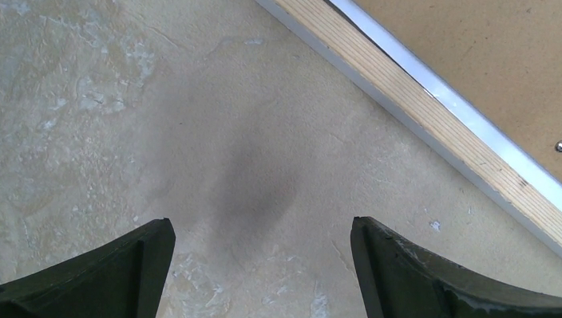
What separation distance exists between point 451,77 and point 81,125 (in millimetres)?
200

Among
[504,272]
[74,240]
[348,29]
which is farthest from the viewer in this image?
[504,272]

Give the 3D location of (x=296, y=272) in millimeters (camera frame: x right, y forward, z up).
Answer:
(9, 202, -68)

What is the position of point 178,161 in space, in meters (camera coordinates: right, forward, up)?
(-0.055, 0.183, -0.001)

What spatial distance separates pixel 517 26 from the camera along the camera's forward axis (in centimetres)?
19.1

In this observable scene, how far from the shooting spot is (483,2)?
0.187 meters

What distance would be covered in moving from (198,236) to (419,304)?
13.5 cm

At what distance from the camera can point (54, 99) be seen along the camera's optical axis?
172mm

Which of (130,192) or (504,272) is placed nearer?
(130,192)

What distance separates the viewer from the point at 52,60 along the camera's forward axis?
16.9 centimetres

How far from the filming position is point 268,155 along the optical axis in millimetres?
188

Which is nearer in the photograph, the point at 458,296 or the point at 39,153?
the point at 458,296

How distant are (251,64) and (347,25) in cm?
5.2

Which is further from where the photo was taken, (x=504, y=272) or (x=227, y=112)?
(x=504, y=272)

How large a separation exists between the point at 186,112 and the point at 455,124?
14.1cm

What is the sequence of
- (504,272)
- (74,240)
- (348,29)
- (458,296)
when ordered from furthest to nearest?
(504,272) → (74,240) → (348,29) → (458,296)

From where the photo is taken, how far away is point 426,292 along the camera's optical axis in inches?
3.16

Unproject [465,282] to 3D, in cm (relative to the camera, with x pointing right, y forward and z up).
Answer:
(4.2, 7.7, -2.8)

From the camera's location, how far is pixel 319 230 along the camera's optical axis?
199mm

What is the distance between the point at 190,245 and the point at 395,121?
135 millimetres

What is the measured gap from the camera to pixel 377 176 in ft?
0.647

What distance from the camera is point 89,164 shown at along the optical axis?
0.179 metres
